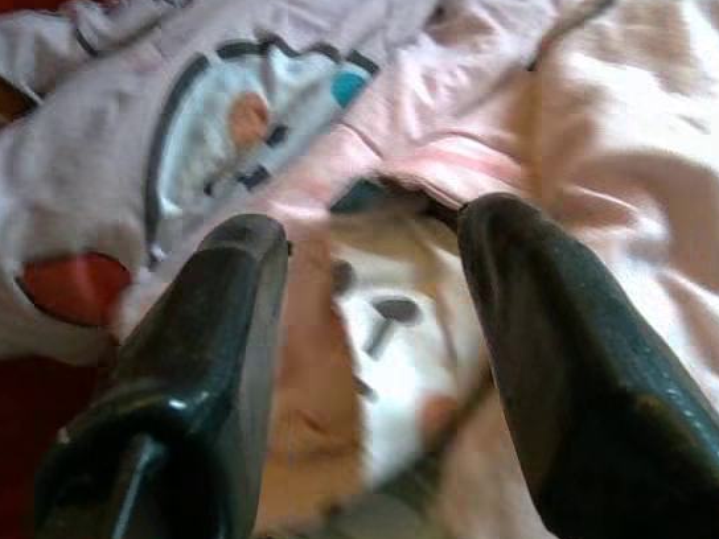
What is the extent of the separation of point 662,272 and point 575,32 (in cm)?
15.2

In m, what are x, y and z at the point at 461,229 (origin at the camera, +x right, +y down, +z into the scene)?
(0.020, -0.008, 0.106)

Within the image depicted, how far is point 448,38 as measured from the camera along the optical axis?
1.223 ft

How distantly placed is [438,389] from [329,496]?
59 mm

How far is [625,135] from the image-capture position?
21.7cm

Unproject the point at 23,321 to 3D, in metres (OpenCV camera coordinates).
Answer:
(-0.197, 0.031, 0.314)

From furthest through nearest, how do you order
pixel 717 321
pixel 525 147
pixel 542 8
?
pixel 542 8, pixel 525 147, pixel 717 321

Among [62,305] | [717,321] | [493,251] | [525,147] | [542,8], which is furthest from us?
[542,8]

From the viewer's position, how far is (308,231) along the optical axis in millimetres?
263

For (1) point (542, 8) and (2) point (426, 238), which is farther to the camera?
(1) point (542, 8)

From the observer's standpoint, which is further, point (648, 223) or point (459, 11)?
point (459, 11)

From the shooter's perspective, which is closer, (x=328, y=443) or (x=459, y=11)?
(x=328, y=443)

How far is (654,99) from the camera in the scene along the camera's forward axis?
0.230 metres

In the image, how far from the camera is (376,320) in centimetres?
22.4

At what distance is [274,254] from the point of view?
0.288 feet

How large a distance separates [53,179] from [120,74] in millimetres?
76

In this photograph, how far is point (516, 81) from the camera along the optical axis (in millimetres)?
312

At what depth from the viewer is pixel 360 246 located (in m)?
0.250

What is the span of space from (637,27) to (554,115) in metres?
0.071

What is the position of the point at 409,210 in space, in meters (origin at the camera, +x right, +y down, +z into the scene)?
(0.024, -0.028, 0.256)

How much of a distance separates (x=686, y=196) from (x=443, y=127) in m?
0.131

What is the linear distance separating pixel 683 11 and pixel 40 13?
37.0 cm

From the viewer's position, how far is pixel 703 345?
20.0 centimetres
